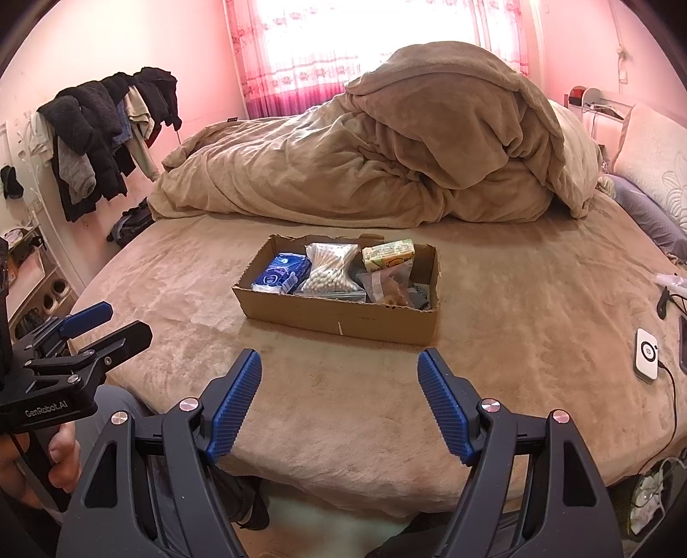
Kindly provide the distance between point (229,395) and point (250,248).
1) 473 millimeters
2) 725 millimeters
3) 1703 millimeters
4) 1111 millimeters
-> 1
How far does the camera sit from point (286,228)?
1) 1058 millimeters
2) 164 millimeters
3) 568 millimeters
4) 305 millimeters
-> 3
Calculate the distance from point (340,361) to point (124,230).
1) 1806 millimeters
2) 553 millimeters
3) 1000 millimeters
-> 1
